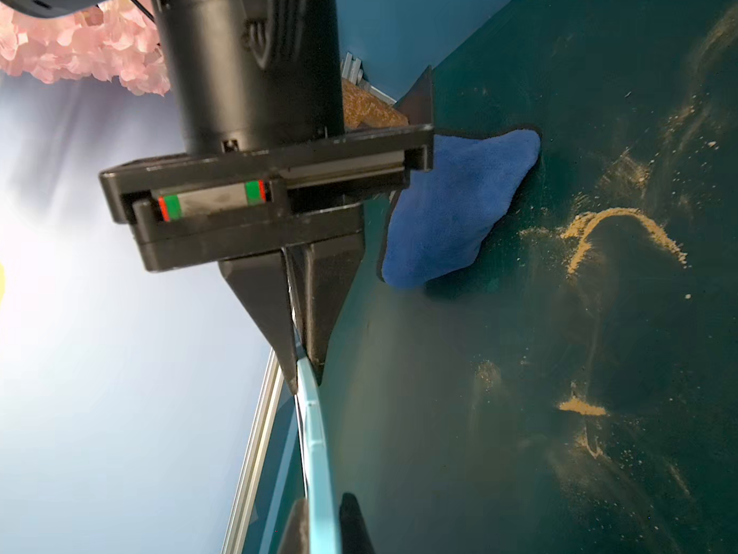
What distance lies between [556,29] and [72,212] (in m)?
0.606

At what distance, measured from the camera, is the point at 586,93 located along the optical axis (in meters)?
0.333

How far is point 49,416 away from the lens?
444 millimetres

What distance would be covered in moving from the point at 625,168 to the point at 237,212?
295 mm

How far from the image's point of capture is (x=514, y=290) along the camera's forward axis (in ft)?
1.097

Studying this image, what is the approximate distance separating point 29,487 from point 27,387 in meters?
0.133

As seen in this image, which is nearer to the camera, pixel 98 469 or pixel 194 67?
pixel 194 67

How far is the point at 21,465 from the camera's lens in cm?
42.6

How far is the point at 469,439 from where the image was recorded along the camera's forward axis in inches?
12.83

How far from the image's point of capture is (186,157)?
96mm

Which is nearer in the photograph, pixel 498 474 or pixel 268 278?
pixel 268 278

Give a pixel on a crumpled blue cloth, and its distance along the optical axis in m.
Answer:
(460, 205), 0.341 m

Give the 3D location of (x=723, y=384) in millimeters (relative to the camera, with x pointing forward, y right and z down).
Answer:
(211, 183, 53)

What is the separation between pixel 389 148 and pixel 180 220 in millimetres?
61

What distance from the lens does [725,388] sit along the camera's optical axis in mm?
210

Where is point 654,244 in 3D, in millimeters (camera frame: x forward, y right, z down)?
(258, 180, -19)

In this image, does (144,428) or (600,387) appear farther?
(144,428)

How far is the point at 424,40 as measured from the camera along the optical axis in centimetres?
54.0
